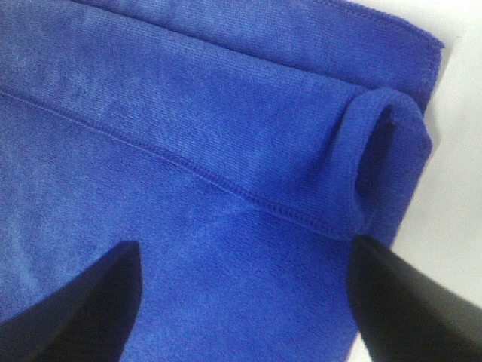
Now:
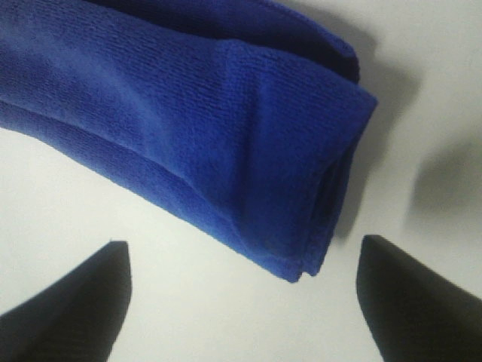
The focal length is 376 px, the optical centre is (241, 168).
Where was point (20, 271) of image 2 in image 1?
out of view
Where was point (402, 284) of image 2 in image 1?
on the gripper
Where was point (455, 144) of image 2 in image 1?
out of view
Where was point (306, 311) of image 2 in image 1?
out of view
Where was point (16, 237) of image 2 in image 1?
out of view
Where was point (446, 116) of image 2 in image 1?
out of view
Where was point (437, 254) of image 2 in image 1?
out of view
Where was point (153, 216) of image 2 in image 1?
out of view
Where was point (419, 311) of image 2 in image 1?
on the gripper
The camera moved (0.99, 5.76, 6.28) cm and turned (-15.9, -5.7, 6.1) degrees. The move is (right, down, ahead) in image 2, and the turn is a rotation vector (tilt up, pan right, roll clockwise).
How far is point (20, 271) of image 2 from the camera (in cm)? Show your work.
In image 1: out of view, so can't triangulate
Depth ≈ 27.5 cm
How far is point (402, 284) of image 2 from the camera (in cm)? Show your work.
In image 1: it moves with the camera, so can't triangulate
Depth ≈ 9.2 cm
